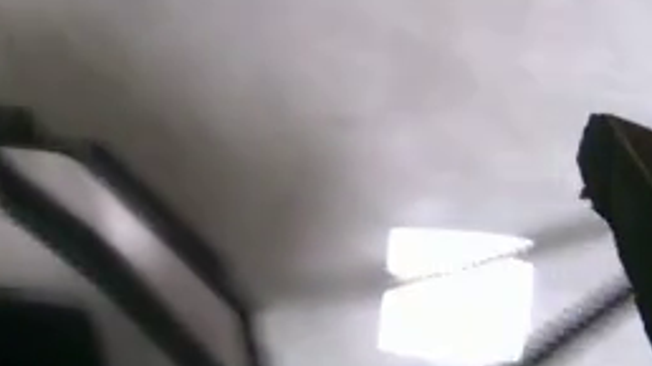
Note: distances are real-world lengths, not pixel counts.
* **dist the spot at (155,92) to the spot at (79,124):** 73 mm
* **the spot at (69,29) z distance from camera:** 667 mm
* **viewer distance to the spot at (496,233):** 717 mm
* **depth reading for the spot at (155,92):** 678 mm
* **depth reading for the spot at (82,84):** 675 mm
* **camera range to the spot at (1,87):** 674 mm
